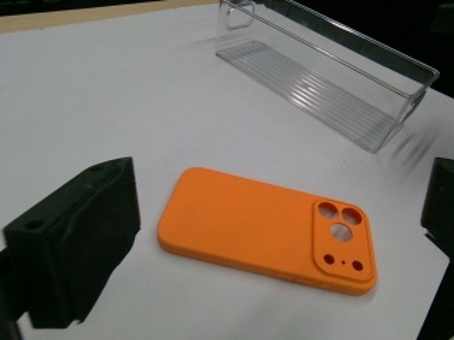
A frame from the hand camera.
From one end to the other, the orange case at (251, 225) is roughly 15 cm.
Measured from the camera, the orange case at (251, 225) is 22 cm away.
